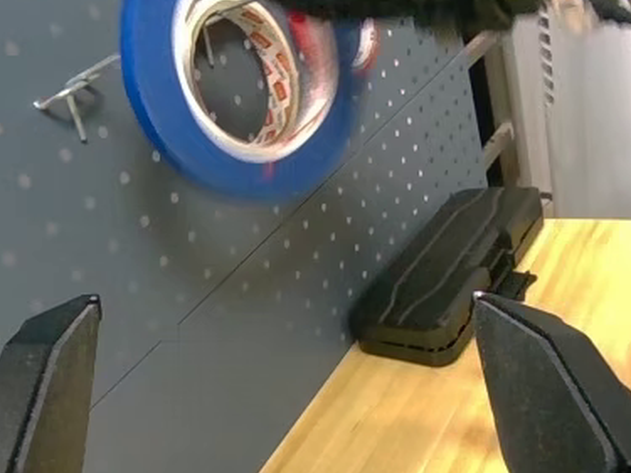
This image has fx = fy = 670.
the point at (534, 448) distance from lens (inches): 4.0
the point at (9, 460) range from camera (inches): 3.0
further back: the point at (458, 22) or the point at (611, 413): point at (458, 22)
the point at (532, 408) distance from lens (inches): 4.1
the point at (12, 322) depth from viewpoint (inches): 9.6
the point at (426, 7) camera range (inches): 10.3
